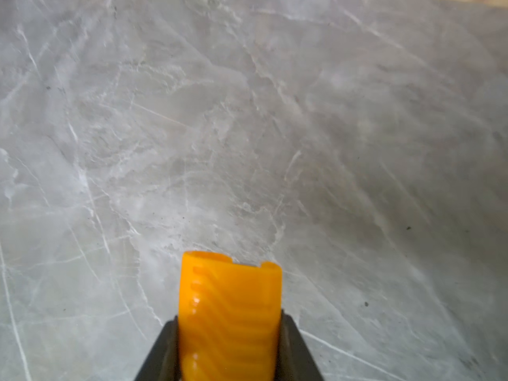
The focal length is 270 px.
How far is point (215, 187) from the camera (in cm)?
22.8
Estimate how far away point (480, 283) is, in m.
0.187
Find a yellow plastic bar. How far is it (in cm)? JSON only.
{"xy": [229, 297], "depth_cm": 8.1}
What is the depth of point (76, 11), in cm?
29.6
